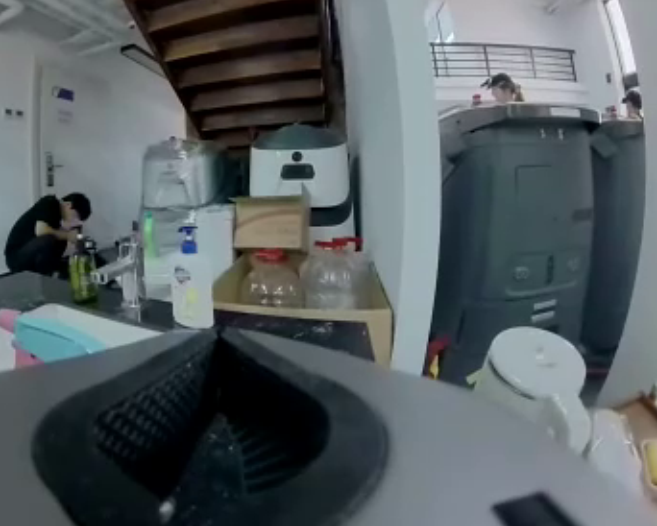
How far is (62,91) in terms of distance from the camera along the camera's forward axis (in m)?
1.645

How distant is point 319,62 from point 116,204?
8.968ft

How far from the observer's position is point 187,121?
2215mm

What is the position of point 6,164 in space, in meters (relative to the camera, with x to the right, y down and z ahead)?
(-2.548, -0.669, 1.301)

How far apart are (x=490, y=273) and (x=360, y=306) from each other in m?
0.481

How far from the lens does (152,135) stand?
3160 mm

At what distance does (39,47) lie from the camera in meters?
1.239

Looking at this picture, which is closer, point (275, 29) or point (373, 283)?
point (373, 283)

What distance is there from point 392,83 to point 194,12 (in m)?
1.572

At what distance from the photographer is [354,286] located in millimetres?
1167

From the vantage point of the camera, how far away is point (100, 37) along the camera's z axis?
1.653 m

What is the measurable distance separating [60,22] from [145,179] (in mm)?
2177

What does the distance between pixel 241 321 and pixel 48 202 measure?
84.06 inches

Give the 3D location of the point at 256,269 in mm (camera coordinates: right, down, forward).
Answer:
(-293, 34, 1199)

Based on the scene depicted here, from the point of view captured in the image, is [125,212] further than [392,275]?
Yes

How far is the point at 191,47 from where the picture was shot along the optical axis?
4.979ft

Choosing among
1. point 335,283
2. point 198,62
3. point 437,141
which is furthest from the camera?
point 198,62

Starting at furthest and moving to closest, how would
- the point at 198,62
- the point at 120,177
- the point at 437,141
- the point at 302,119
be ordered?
the point at 120,177, the point at 302,119, the point at 198,62, the point at 437,141

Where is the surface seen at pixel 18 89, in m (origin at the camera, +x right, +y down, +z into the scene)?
(-2.518, -1.360, 1.194)

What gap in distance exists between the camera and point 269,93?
204.1cm

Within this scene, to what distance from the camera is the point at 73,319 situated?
51.0cm

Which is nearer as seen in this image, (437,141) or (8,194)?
(437,141)

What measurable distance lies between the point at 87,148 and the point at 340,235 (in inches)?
109.38
